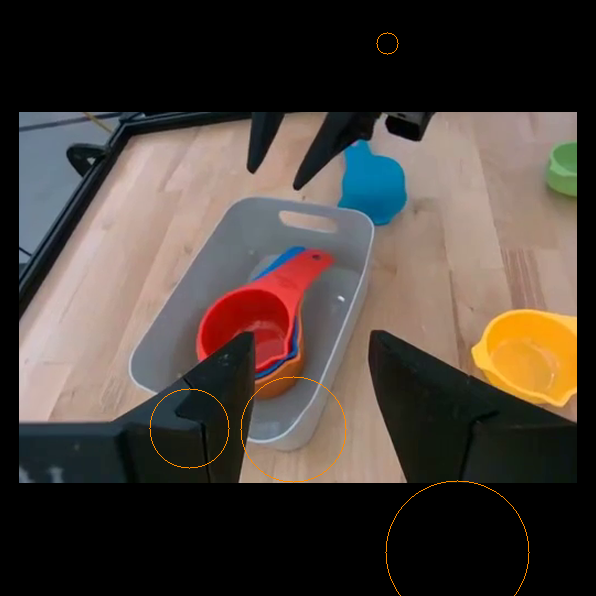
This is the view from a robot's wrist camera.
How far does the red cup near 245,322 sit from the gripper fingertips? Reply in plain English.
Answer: Distance is 8.3 inches.
